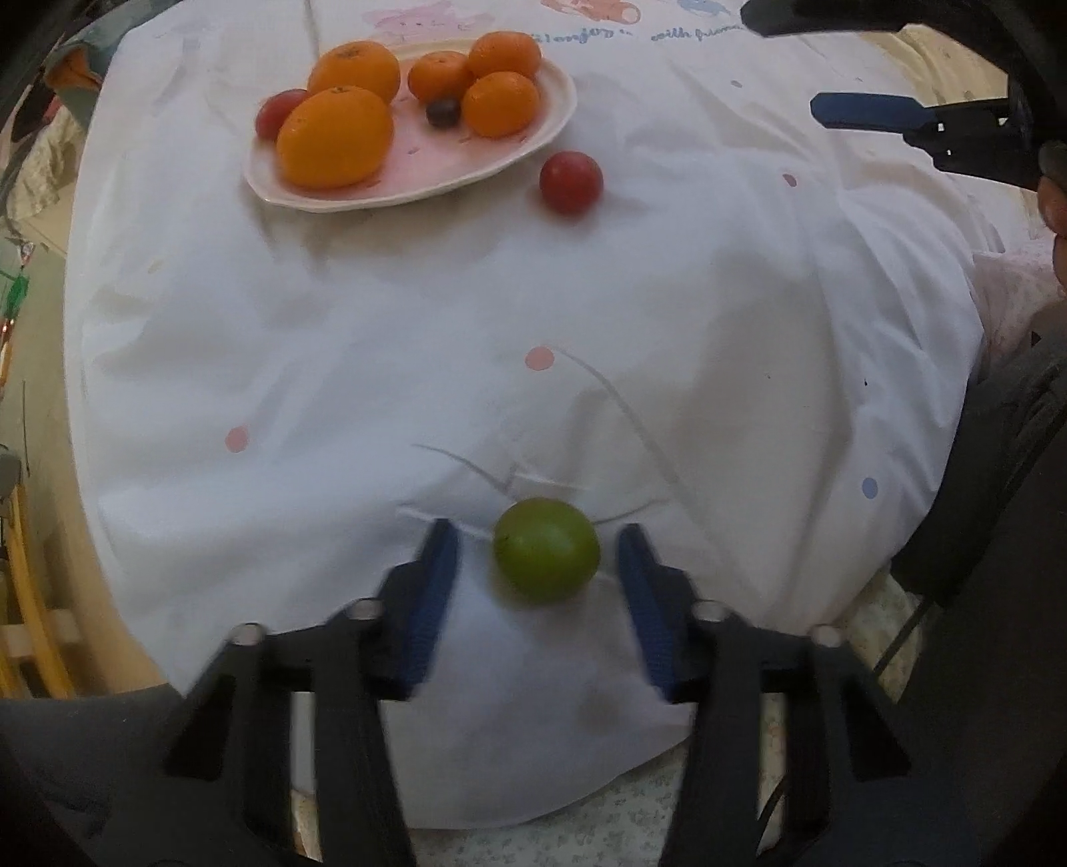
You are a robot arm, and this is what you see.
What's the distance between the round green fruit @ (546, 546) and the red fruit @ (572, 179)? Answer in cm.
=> 15.6
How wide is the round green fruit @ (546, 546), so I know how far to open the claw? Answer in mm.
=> 31
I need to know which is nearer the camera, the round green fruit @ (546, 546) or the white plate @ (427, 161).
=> round green fruit
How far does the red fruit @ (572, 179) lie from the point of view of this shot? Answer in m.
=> 0.163
